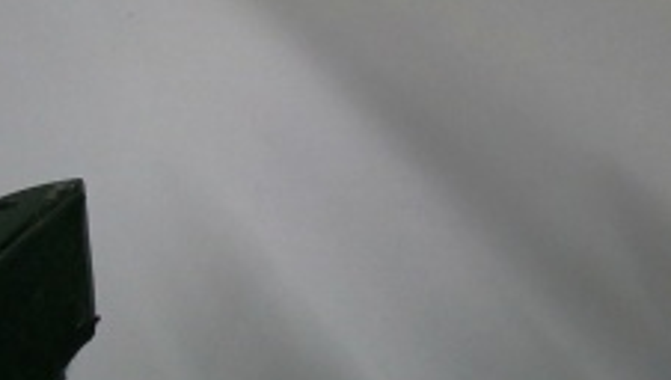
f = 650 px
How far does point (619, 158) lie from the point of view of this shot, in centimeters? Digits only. 14.6
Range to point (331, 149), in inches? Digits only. 6.1
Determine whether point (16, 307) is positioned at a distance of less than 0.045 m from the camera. no
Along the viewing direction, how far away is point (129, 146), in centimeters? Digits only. 16.3
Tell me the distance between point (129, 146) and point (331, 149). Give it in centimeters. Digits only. 5.1
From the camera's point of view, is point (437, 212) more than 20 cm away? no
